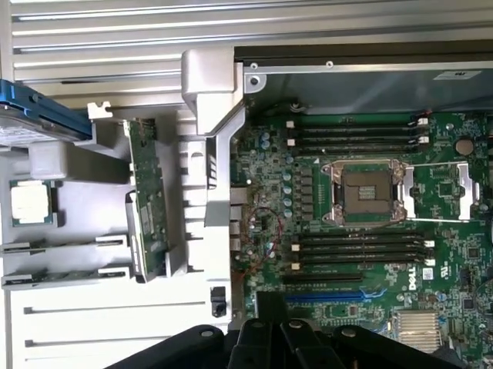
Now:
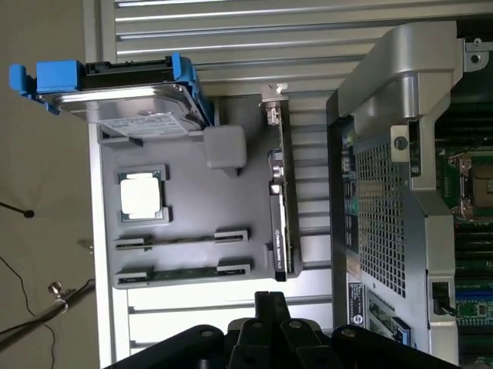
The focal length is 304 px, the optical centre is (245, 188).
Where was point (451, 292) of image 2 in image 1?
[227, 296]
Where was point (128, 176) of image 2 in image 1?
[19, 183]
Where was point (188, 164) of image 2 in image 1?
hidden
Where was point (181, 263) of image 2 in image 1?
[73, 265]
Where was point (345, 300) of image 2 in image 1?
hidden
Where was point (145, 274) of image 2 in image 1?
[31, 276]
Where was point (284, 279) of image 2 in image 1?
[144, 281]
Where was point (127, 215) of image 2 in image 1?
[17, 220]
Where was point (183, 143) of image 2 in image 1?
hidden
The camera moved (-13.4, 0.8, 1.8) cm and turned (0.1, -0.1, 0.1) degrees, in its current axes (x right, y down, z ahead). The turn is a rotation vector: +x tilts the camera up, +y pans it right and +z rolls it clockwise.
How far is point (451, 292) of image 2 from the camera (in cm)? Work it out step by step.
Same point in image 1: (227, 296)
Lens distortion: small
Corrected for the turn = (227, 296) rotated by (-0.1, 0.1, -0.1) degrees = (228, 297)
Parallax in x = 228 - 451 = -223 px
Pixels from centre = 228 - 245 = -17 px
Depth = (focal length * move right - pixels from centre * move ahead) / parallax = (304 * (-13.4) - (-17) * 1.8) / (-223) = (-4073.6 - (-30.6)) / (-223) = -4043 / (-223) = 18.1 cm
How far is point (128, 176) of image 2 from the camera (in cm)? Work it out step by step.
Same point in image 1: (19, 183)
Lens distortion: small
Corrected for the turn = (19, 183) rotated by (-0.1, 0.1, -0.1) degrees = (20, 184)
Parallax in x = 20 - 128 = -108 px
Pixels from centre = 20 - 245 = -225 px
Depth = (focal length * move right - pixels from centre * move ahead) / parallax = (304 * (-13.4) - (-225) * 1.8) / (-108) = (-4073.6 - (-405)) / (-108) = -3668.6 / (-108) = 34.0 cm
